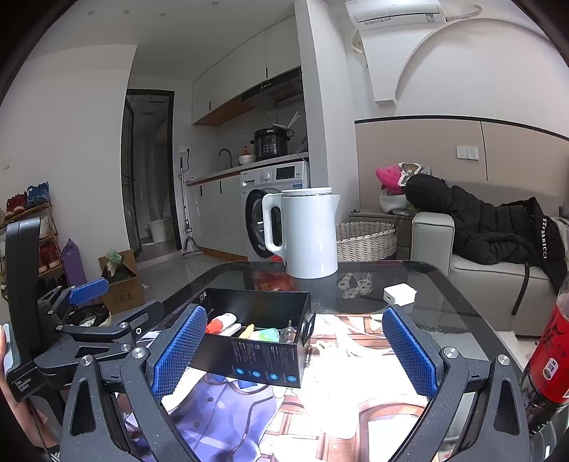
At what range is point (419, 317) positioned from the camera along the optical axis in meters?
0.322

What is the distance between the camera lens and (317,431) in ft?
0.508

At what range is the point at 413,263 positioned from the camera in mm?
572

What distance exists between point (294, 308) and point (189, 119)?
9.465 feet

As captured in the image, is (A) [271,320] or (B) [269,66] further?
(B) [269,66]

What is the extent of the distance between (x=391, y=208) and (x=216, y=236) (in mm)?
1724

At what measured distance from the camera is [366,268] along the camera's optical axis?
56.6 centimetres

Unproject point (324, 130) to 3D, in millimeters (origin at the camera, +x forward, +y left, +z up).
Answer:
(1147, -174, 683)

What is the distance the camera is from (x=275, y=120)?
1961 mm

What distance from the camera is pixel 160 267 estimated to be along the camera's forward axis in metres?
2.013

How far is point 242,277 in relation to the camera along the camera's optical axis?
586 millimetres

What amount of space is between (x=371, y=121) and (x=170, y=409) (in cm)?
186.8

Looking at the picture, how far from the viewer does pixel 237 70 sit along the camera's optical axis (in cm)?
162.3

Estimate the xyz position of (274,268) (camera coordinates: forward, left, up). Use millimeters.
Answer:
(627, 59, -64)

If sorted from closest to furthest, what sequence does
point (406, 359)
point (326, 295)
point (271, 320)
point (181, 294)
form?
point (406, 359) → point (271, 320) → point (326, 295) → point (181, 294)

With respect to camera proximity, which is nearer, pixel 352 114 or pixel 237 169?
pixel 352 114

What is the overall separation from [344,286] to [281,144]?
4.583 feet
